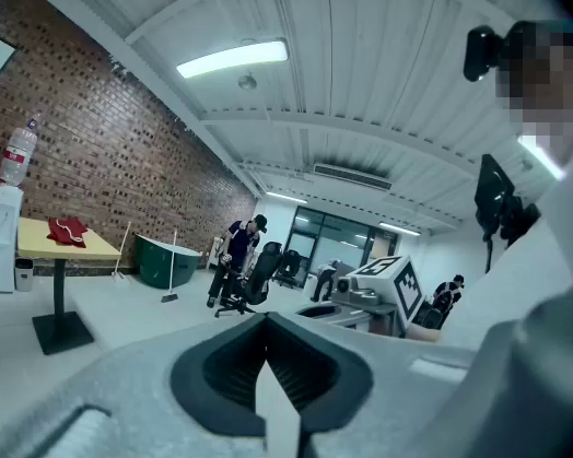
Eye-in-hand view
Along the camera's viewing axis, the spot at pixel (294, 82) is 1.63 meters out.
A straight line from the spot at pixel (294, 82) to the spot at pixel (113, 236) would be 2.96 meters long.
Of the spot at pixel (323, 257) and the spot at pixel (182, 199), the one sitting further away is the spot at pixel (323, 257).
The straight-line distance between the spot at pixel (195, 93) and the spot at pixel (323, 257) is 4.86 meters.
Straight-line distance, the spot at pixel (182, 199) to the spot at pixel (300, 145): 2.34 meters.
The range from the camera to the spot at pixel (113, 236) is 1.46 meters.
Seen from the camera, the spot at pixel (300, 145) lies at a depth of 2.92 meters.
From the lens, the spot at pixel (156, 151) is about 1.81 meters away.
